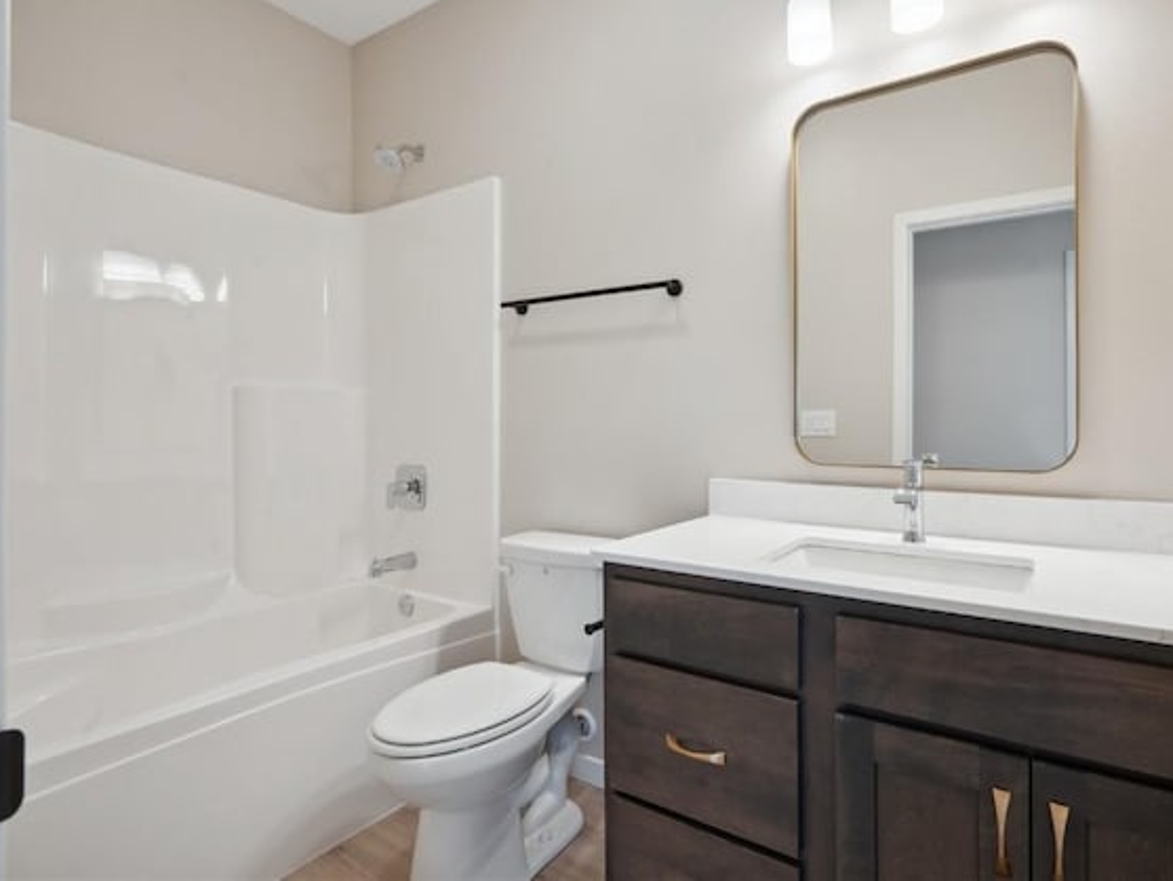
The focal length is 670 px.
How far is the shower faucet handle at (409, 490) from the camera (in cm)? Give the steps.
Opposite edges: (407, 464), (407, 510)
Actual size ≈ 17.4 cm
Size in pixels = 510 - 464 = 46 px
Depth = focal length · actual size / size in pixels = 670 · 17.4 / 46 = 253.4 cm
